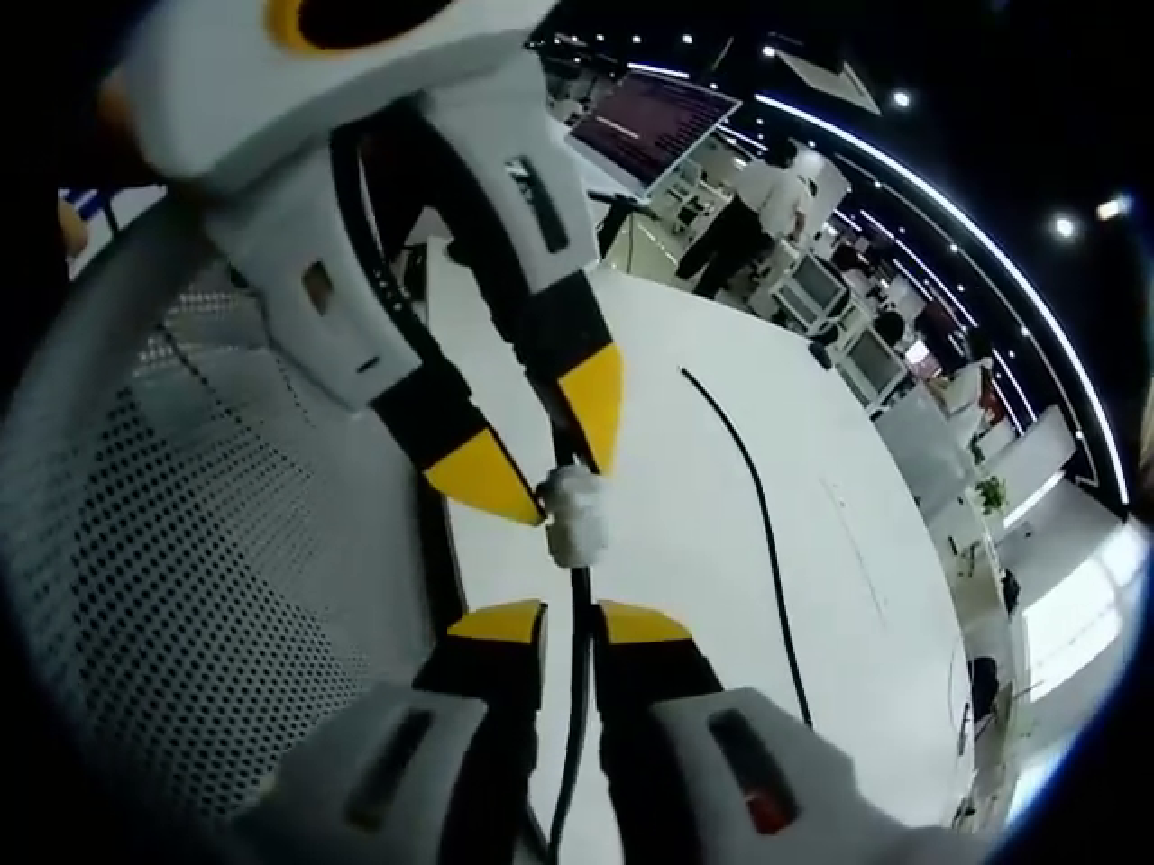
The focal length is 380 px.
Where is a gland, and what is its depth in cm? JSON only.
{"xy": [574, 514], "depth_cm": 10.8}
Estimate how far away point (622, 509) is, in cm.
32.5
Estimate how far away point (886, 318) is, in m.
1.667
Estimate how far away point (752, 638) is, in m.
0.293
